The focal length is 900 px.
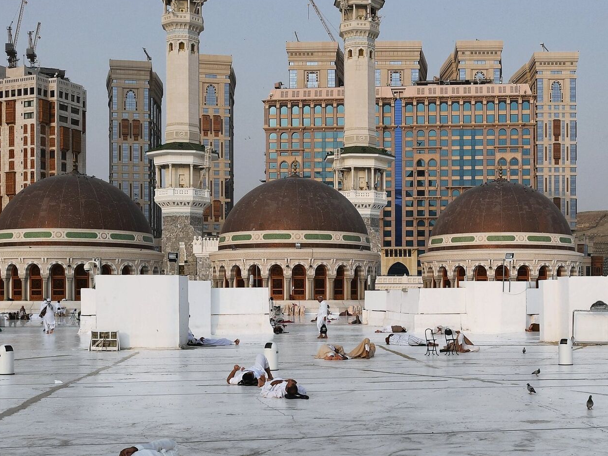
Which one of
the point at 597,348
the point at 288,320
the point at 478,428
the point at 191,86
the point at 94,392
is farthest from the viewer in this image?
the point at 191,86

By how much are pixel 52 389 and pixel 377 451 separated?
8.49 m

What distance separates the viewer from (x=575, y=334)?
85.2ft

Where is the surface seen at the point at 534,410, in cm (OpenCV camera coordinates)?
(325, 258, 1243)

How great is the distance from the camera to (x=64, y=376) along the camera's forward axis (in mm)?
18813

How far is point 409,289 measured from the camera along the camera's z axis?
118ft

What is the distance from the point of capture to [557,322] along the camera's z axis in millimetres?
26861

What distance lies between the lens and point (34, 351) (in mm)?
26644

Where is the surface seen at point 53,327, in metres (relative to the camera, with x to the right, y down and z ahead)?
(-10.52, 4.24, 39.02)

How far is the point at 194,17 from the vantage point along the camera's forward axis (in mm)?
81175

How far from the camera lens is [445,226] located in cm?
7672

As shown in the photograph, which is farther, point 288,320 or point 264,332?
point 288,320

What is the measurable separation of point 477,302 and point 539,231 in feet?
136

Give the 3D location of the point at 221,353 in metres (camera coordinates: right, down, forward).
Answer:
(-2.21, 3.43, 24.67)

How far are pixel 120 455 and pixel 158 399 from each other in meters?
6.62

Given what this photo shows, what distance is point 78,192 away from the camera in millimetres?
73162

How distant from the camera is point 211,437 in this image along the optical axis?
1072cm

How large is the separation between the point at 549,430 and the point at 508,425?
61 centimetres

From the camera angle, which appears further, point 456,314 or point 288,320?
point 288,320

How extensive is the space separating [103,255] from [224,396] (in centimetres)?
5931

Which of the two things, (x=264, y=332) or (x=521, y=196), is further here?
(x=521, y=196)

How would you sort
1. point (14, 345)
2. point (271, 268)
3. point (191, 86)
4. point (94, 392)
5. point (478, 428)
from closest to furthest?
1. point (478, 428)
2. point (94, 392)
3. point (14, 345)
4. point (271, 268)
5. point (191, 86)

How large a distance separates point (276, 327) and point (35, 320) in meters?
17.6
